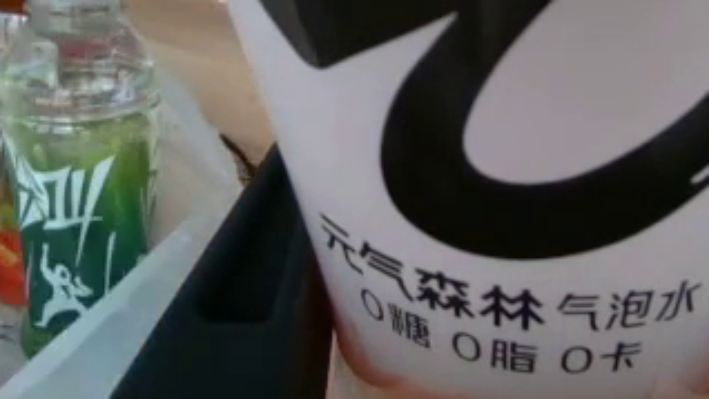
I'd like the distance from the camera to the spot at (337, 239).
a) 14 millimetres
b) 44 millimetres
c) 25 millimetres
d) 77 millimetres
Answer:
d
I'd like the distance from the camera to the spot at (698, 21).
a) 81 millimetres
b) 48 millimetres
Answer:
b
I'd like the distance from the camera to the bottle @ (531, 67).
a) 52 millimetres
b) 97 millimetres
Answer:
a
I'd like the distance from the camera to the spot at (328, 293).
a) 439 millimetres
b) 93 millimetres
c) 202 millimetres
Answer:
b
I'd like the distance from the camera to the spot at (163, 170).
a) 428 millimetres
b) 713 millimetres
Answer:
a
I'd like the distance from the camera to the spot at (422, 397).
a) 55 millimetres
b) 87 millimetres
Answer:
b
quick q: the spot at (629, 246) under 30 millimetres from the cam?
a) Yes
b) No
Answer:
b
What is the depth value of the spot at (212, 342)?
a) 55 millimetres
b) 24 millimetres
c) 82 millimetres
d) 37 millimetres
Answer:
c
